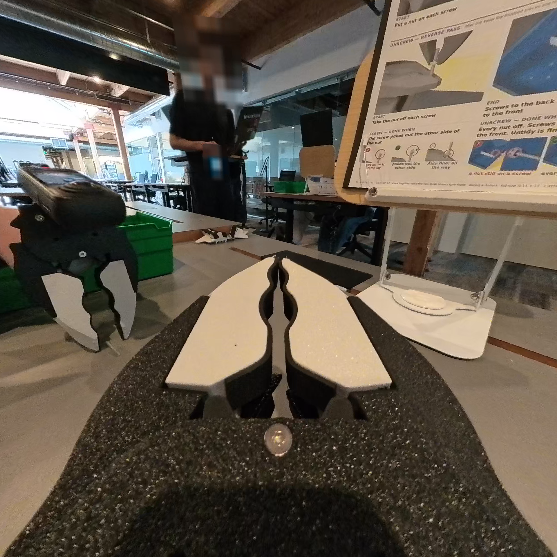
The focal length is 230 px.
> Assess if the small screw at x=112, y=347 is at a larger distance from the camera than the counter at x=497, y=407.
yes
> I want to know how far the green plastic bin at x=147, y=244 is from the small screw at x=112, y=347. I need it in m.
~0.209 metres
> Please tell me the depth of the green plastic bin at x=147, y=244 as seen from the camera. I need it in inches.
~16.4 inches
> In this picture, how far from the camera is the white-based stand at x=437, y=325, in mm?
~313 millimetres
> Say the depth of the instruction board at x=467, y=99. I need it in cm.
~28.9 centimetres
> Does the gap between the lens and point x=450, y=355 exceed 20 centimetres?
yes
